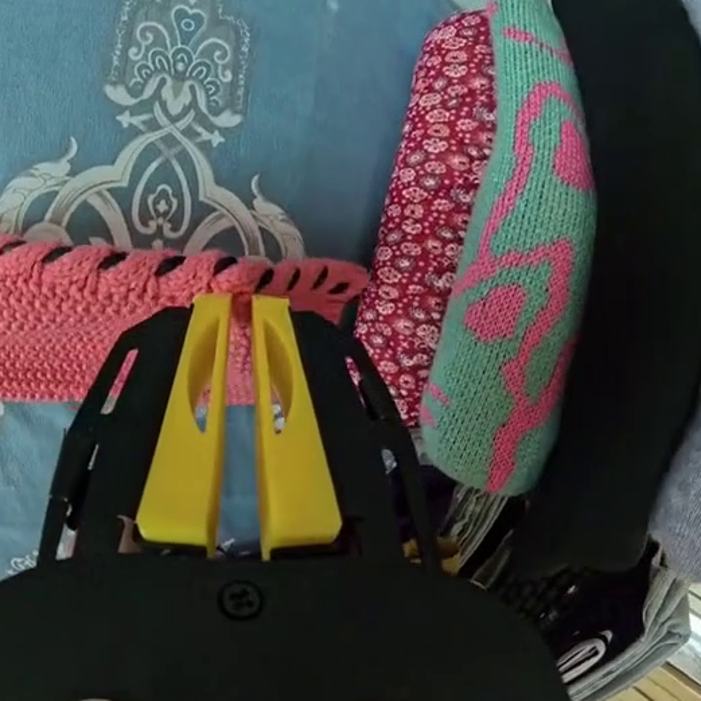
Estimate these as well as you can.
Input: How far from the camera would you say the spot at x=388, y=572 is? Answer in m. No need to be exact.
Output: 0.06
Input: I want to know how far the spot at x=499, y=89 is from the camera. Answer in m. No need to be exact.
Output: 0.19
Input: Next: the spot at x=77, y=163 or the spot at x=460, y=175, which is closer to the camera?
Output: spot at x=77, y=163
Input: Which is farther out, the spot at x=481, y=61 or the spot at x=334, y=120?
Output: spot at x=334, y=120
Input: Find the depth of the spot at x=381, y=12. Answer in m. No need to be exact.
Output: 0.25
